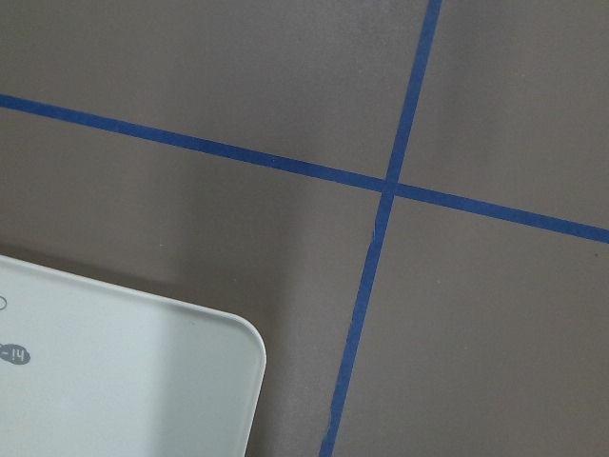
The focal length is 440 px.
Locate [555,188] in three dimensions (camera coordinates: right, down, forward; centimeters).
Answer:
(19.1, -3.0, 33.5)

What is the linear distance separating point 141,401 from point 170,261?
0.12m

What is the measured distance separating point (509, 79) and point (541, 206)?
0.327ft

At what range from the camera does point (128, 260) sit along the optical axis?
0.35 m

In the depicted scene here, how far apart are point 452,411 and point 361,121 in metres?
0.24

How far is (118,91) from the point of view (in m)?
0.35

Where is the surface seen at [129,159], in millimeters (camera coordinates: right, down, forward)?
(-140, -54, 350)

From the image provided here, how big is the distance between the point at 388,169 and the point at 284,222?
9.1 cm

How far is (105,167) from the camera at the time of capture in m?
0.35

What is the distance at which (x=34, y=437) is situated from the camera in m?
0.36

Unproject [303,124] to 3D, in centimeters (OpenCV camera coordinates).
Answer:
(-0.1, -8.0, 34.2)

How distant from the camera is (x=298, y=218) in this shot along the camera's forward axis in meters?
0.35

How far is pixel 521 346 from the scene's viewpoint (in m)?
0.34

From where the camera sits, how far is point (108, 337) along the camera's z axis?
354 millimetres

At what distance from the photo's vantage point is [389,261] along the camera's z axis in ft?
1.13

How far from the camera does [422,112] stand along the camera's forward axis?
1.107 feet

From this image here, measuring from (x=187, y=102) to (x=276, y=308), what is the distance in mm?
178

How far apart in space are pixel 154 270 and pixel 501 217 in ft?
0.91
